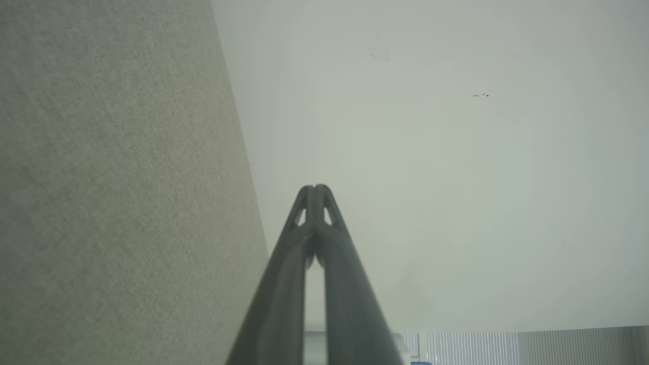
(1) The spot at pixel (112, 214) is how far from the camera?
Solution: About 15.8 centimeters
(2) At what distance from the camera does the spot at pixel (324, 60) appear?
Solution: About 51.2 centimeters
(3) how far away is the spot at pixel (563, 163) from the camera in this shot
Solution: About 58.1 centimeters
(4) distance the spot at pixel (532, 105) and the spot at pixel (544, 190)
Solution: About 23.4 centimeters
(5) depth check: the spot at pixel (319, 35) beyond the spot at pixel (544, 190)? Return a boolean.
Solution: False
(6) What distance separates the spot at pixel (341, 33) from the camera?
Solution: About 48.8 centimeters
(7) I'd like the distance from the camera to the spot at pixel (532, 105).
Solution: About 52.8 centimeters
